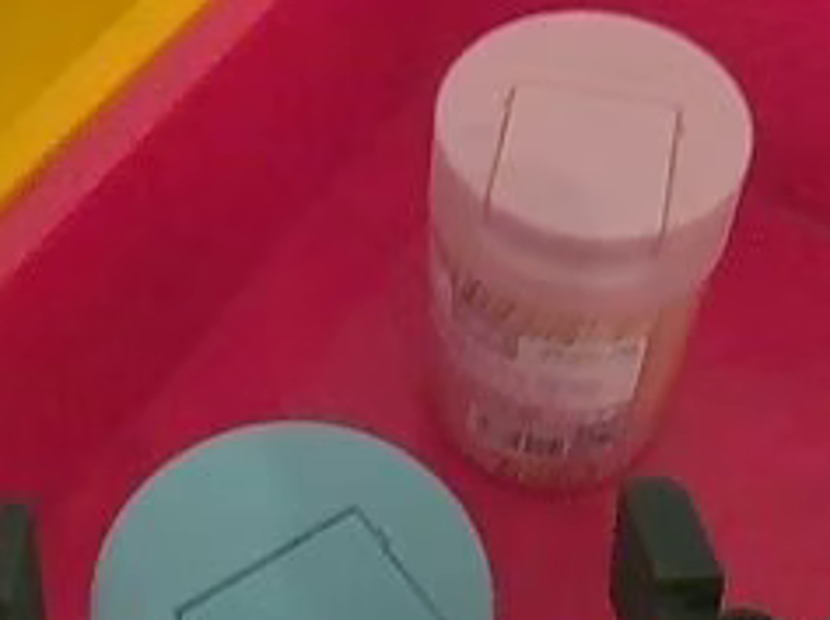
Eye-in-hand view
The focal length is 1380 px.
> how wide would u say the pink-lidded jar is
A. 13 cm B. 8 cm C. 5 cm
C.
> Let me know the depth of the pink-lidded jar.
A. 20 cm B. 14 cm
A.
